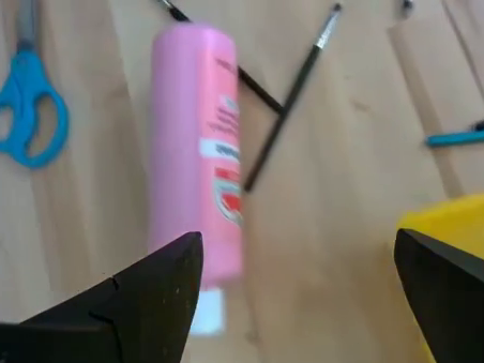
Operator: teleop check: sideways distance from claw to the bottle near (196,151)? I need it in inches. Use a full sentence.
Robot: Seen from the wrist camera, the bottle near (196,151) is offset from the fingertips by 2.0 inches to the left.
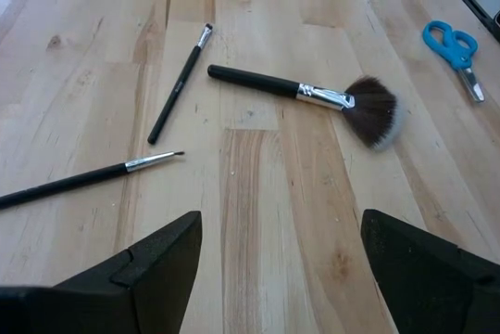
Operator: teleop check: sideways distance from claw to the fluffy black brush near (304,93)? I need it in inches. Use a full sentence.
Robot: Seen from the wrist camera, the fluffy black brush near (304,93) is offset from the fingertips by 1.0 inches to the right.
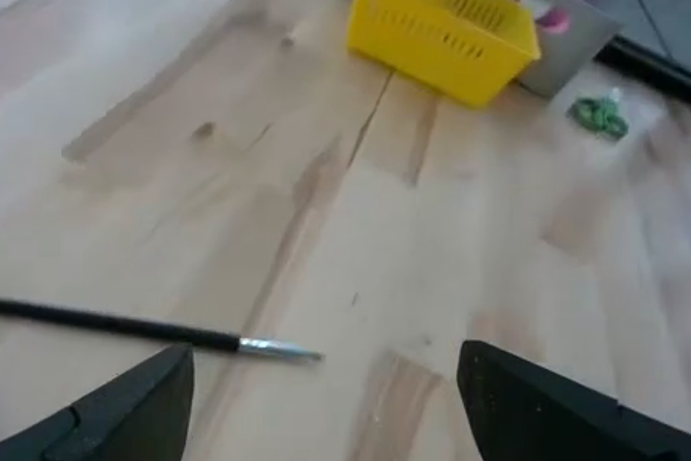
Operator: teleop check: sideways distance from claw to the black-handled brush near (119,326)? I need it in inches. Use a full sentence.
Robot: Seen from the wrist camera, the black-handled brush near (119,326) is offset from the fingertips by 2.8 inches to the left.
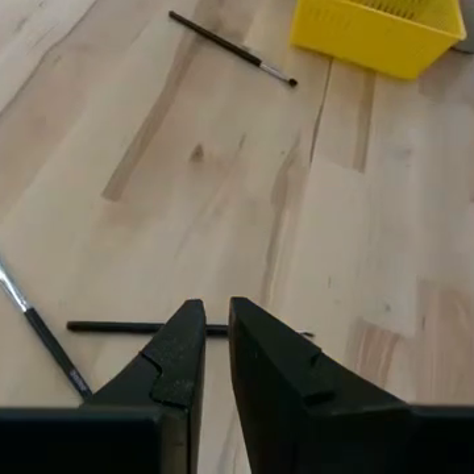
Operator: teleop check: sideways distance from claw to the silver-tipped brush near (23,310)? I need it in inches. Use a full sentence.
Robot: Seen from the wrist camera, the silver-tipped brush near (23,310) is offset from the fingertips by 3.7 inches to the left.
